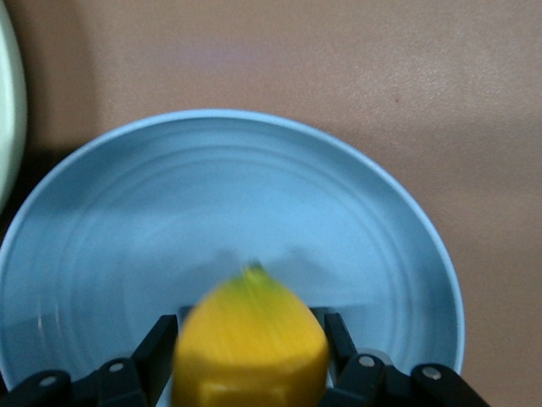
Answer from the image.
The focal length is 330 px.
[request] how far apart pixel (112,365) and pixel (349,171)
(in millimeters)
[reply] About 107 millimeters.
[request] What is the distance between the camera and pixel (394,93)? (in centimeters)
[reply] About 13.7 centimeters.
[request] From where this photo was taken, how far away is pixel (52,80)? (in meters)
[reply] About 0.141 meters.
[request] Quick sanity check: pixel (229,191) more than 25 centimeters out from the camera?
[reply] No.
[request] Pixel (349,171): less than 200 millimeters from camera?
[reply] Yes.
